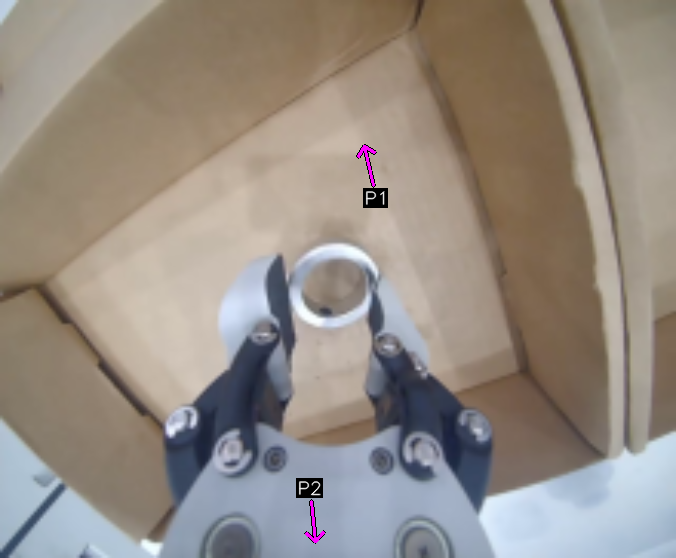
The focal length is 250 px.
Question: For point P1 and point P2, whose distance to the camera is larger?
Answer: point P1

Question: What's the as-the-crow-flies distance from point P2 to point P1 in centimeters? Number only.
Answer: 14.5

